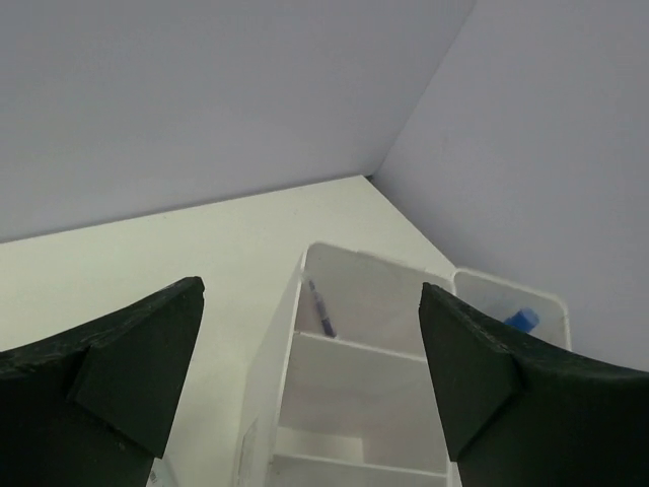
Query: How much larger is the depth of the surface at (262, 23) than that of the surface at (433, 405)?
Result: That's about 7.4 cm.
Query: depth check: the surface at (561, 170) beyond the surface at (96, 102)?
Result: yes
Query: I need to know which of the surface at (277, 92) and the surface at (472, 387) is farther from the camera.
Result: It would be the surface at (277, 92).
Query: What distance separates the surface at (208, 185) from the camera?
Result: Approximately 39.1 cm.
